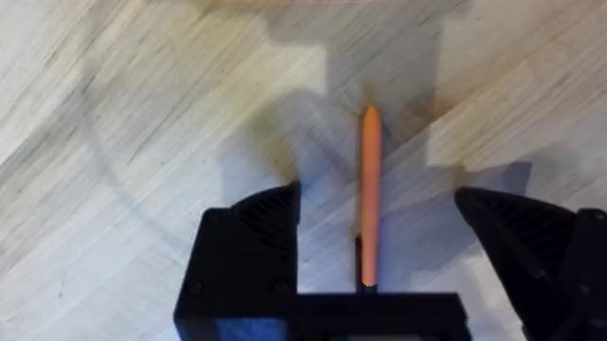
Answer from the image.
- Depth reading at the point at (139, 18), in mm? Roughly is fine.
= 177
- From where this photo was taken, how far away is the point at (120, 21), in mm? Roughly is fine.
= 177
- When you look at this photo, can you tell me which of the two, the point at (465, 273) or the point at (64, 111), is positioned farther away from the camera that took it?
= point at (465, 273)
- i need the depth for the point at (385, 129)
Use mm. Roughly is fine.
= 195
- Tell me how far into the scene the point at (342, 174) sits, measured from the camera. Use mm. Roughly is fine.
= 204
